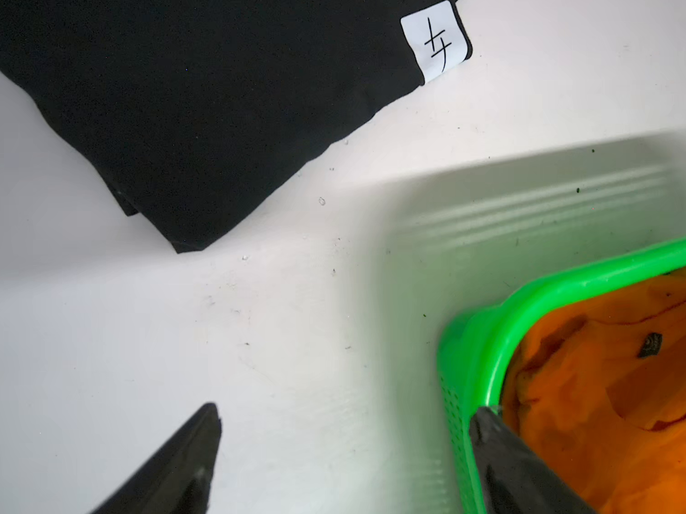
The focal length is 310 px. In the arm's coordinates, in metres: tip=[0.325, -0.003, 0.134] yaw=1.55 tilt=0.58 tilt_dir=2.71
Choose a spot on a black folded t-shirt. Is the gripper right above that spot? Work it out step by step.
Black folded t-shirt: pixel (200, 96)
Where the gripper would land: (305, 334)
Offset right in the picture ≈ -0.067 m
Offset up in the picture ≈ 0.141 m
Picture right, in the arm's axes = (cos(yaw), sin(yaw)) = (cos(1.55), sin(1.55)) = (0.021, 1.000)
Picture up, in the arm's axes = (-sin(yaw), cos(yaw)) = (-1.000, 0.021)
Move = offset right × picture right + offset up × picture up = -0.067 × (0.021, 1.000) + 0.141 × (-1.000, 0.021) = (-0.142, -0.064) m
Goal = tip + move = (0.325, -0.003) + (-0.142, -0.064) = (0.183, -0.067) m
Length of the move = √((-0.142)² + (-0.064)²) = 0.156 m
Lined up (within 0.02 m)? 0.156 ≥ 0.02, so no
